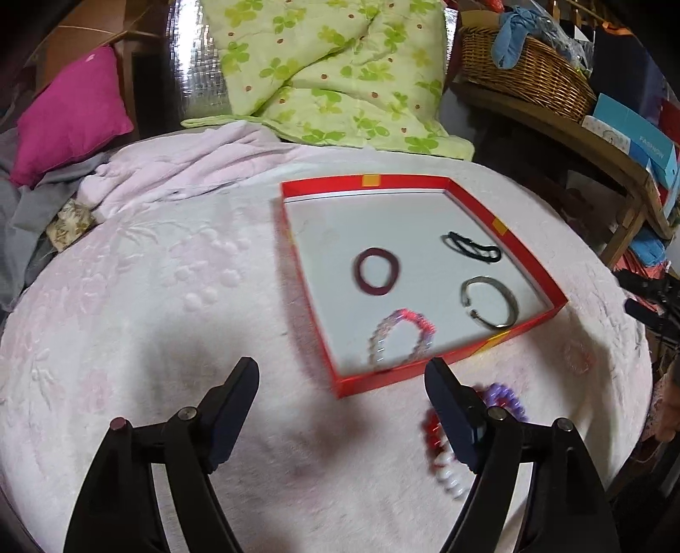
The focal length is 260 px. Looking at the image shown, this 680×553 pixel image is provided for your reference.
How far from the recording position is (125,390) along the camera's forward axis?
0.140 meters

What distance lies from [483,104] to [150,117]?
113.5 centimetres

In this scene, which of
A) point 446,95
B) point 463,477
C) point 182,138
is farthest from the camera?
point 446,95

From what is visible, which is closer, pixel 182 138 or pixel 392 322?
pixel 392 322

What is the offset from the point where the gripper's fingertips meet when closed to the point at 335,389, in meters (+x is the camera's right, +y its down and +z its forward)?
(-0.003, 0.027, 0.027)

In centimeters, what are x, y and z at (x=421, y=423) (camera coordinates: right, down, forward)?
(5.5, 8.9, 15.3)

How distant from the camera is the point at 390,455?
0.138 meters

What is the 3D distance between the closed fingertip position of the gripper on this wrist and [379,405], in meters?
0.058

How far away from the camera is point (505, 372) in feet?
0.584

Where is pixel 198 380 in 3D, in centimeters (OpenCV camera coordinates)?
(-10.1, 6.4, 15.9)

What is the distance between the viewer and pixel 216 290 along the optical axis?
218 mm

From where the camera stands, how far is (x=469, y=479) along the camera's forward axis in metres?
0.124

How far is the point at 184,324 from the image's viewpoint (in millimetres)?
189

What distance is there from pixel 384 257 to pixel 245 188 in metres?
0.268

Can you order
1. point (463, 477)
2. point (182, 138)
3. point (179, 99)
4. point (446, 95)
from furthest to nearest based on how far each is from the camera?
point (446, 95) > point (179, 99) > point (182, 138) > point (463, 477)

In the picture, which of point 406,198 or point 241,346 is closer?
point 241,346

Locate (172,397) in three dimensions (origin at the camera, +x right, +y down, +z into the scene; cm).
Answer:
(-11.9, 7.5, 14.7)

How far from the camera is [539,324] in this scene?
0.211 metres

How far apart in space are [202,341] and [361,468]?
147mm

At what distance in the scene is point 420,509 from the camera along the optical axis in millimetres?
113

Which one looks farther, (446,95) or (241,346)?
(446,95)

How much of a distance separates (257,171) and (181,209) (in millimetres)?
167

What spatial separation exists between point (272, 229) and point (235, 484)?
251mm

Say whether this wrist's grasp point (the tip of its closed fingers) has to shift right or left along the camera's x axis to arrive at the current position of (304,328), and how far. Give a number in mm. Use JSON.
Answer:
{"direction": "left", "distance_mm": 27}

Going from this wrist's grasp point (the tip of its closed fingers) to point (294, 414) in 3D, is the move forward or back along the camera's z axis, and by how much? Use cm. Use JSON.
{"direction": "forward", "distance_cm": 2.3}

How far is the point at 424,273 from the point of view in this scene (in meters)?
0.243

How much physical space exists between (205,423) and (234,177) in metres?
0.449
